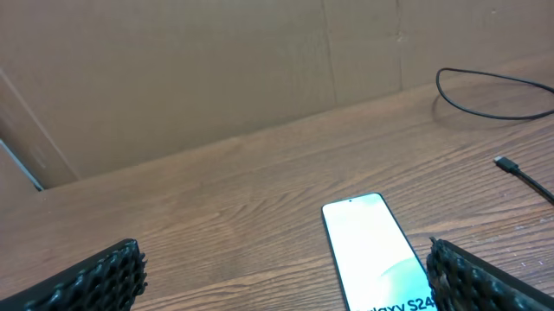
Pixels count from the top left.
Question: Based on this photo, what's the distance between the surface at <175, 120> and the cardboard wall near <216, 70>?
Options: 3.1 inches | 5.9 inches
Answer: 5.9 inches

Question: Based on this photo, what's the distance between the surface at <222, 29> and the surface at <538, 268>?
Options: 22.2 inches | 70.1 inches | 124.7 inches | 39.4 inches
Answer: 22.2 inches

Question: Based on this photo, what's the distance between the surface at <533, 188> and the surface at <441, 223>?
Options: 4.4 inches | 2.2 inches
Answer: 4.4 inches

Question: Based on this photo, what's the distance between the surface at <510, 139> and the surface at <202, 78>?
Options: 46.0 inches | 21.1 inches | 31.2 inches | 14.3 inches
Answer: 21.1 inches

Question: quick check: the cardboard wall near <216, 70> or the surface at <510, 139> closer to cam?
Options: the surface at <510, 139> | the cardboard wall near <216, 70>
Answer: the surface at <510, 139>

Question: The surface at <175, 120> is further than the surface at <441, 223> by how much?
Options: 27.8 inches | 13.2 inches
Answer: 13.2 inches

